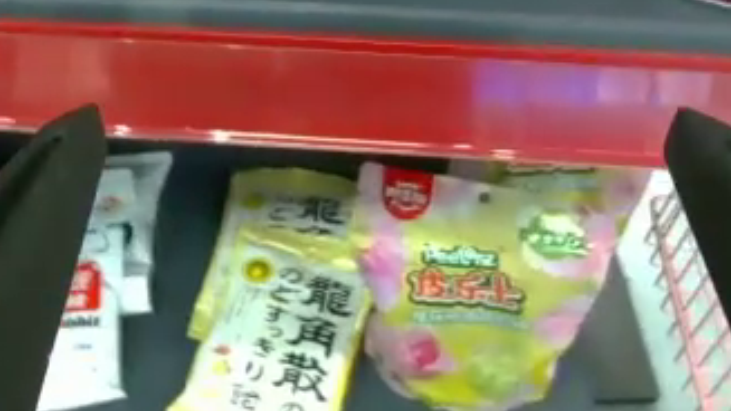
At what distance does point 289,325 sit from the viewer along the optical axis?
1.990 ft

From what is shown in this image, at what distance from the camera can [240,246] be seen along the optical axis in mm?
649

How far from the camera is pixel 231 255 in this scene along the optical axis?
0.646 metres

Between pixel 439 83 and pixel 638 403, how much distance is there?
1016mm

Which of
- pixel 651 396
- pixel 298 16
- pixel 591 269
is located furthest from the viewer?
pixel 651 396

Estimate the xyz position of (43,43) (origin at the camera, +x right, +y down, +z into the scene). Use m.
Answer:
(-0.112, -0.056, 0.245)

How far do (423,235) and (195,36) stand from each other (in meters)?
0.289

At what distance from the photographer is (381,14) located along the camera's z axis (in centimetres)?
24.4

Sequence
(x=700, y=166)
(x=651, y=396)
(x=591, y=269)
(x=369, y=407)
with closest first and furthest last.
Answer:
1. (x=700, y=166)
2. (x=591, y=269)
3. (x=369, y=407)
4. (x=651, y=396)

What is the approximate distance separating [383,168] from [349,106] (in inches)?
9.81

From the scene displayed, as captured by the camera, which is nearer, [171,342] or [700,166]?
[700,166]

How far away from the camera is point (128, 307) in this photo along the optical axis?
24.36 inches

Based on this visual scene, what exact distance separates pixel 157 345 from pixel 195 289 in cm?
6.0

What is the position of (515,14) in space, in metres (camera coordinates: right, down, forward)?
(0.049, -0.064, 0.245)

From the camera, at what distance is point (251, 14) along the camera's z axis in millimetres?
243

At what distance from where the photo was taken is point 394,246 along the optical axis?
51.0 centimetres

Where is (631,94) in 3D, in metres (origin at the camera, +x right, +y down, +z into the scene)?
(0.088, -0.037, 0.249)

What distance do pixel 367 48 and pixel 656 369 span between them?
1054 mm

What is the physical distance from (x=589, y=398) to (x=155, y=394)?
1.138 ft

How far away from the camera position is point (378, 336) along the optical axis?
0.571m

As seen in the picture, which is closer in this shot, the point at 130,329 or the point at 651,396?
the point at 130,329

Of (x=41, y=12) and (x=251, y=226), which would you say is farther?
(x=251, y=226)

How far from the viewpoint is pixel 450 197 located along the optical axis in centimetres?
49.6
